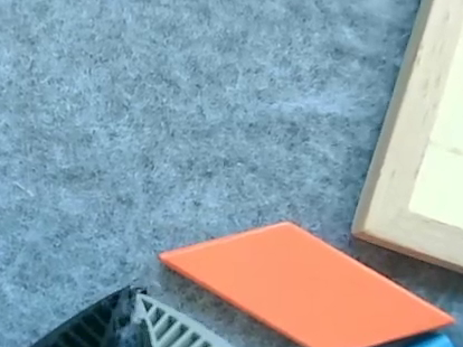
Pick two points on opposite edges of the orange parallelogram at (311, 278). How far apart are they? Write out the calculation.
Real size ~ 2.4 cm
Endpoints: (280, 333), (330, 247)
Apparent size = sqrt((330 - 280)**2 + (333 - 247)**2) = 99 px
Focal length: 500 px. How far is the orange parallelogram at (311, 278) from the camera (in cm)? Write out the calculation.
Distance from the camera = focal length * real size / apparent size = 500 * 2.4 / 99 = 12.1 cm
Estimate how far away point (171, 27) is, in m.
0.138
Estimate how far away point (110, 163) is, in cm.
13.4
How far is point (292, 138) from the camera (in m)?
0.136
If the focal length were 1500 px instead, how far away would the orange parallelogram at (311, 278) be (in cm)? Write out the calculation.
Distance from the camera = focal length * real size / apparent size = 1500 * 2.4 / 99 = 36.4 cm
